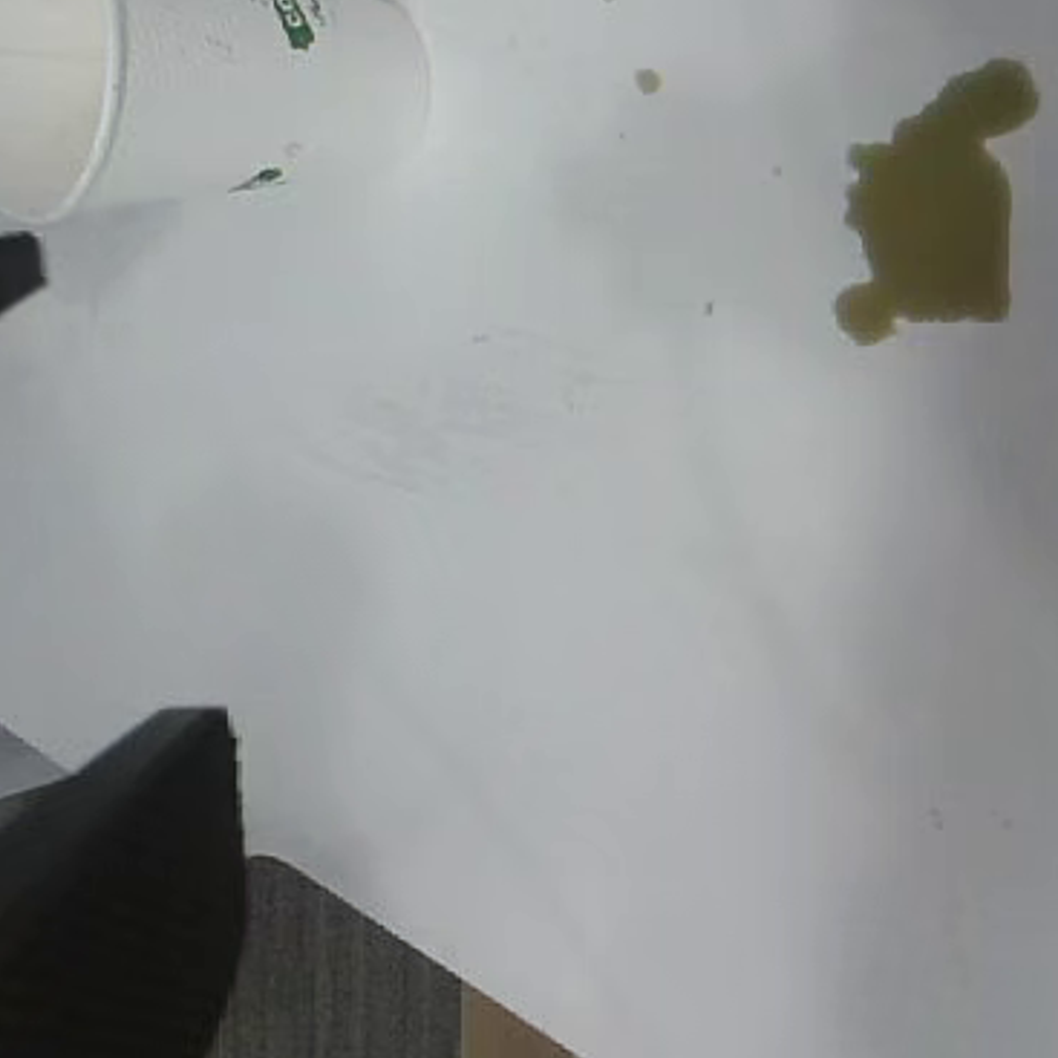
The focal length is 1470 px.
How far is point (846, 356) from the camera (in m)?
0.368
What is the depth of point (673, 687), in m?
0.409
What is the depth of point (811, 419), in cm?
37.6
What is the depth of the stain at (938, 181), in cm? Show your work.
Real size ≈ 5.5 cm
Edges: (927, 320), (946, 84)
Apparent size = √((946 - 927)² + (320 - 84)²) = 237 px
Distance from the camera = focal length · real size / apparent size = 1470 · 5.5 / 237 = 34.1 cm
